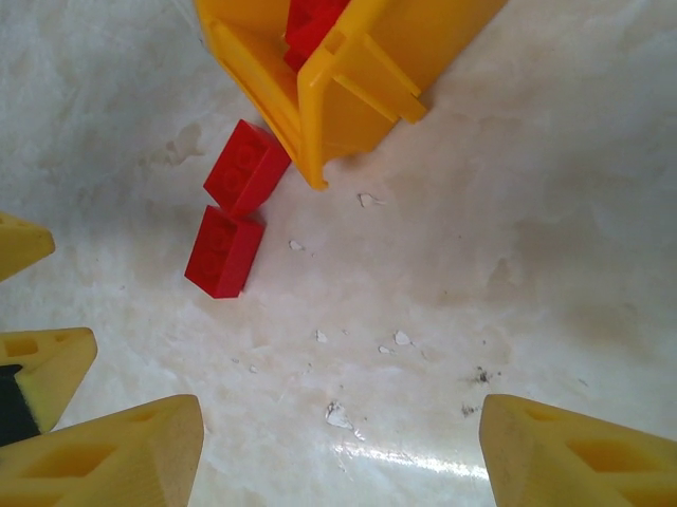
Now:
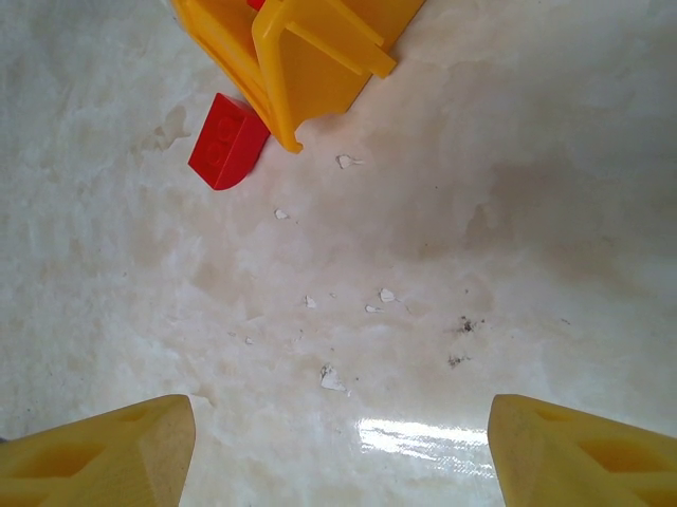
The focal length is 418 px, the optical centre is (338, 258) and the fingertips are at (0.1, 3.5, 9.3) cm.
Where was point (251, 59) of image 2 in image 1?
[283, 96]
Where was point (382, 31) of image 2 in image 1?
[418, 82]
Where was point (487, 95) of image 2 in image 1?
[516, 152]
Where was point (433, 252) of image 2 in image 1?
[452, 301]
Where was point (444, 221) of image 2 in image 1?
[466, 271]
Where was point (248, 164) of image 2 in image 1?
[266, 193]
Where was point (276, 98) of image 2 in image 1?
[312, 142]
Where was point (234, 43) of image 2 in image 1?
[265, 76]
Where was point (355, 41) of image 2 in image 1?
[394, 91]
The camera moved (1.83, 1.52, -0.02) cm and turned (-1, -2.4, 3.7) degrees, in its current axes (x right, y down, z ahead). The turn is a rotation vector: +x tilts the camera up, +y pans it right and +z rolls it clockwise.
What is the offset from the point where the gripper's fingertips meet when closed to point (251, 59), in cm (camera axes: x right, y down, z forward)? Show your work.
Same point in image 1: (283, 96)
Lens distortion: small
Without the rotation = (283, 96) rotated by (1, 2.4, -3.7) degrees = (290, 92)
Disparity in x = 290 - 251 = 39 px
Pixels from centre = 290 - 338 = -48 px
Depth = (focal length * move right - pixels from centre * move ahead) / disparity = (418 * 1.83 - (-48) * (-0.02)) / 39 = (764.94 - 0.96) / 39 = 763.98 / 39 = 19.6 cm
Right of the camera = (x - centre x) * depth / focal length = (251 - 338) * 19.6 / 418 = -4.1 cm
Down from the camera = (y - centre y) * depth / focal length = (59 - 258) * 19.6 / 418 = -9.3 cm
Offset = (right, down, depth) - fingertips = (-4.1, -9.3, 19.6) - (0.1, 3.5, 9.3) = (-4.2, -12.8, 10.3) cm
Between the fingers? no
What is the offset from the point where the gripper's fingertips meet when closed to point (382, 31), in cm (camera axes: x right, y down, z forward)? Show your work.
Same point in image 1: (418, 82)
Lens distortion: small
Without the rotation = (418, 82) rotated by (1, 2.4, -3.7) degrees = (425, 66)
Disparity in x = 425 - 382 = 43 px
Pixels from centre = 425 - 338 = 87 px
Depth = (focal length * move right - pixels from centre * move ahead) / disparity = (418 * 1.83 - 87 * (-0.02)) / 43 = (764.94 - (-1.74)) / 43 = 766.68 / 43 = 17.8 cm
Right of the camera = (x - centre x) * depth / focal length = (382 - 338) * 17.8 / 418 = 1.9 cm
Down from the camera = (y - centre y) * depth / focal length = (31 - 258) * 17.8 / 418 = -9.7 cm
Offset = (right, down, depth) - fingertips = (1.9, -9.7, 17.8) - (0.1, 3.5, 9.3) = (1.8, -13.2, 8.5) cm
Between the fingers? no
